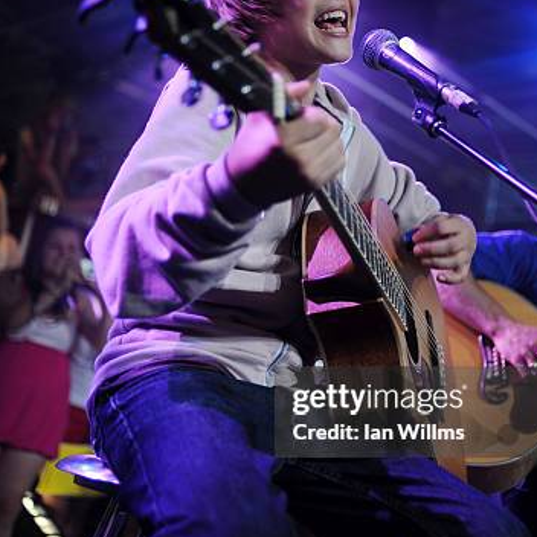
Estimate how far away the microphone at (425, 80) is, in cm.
228.7
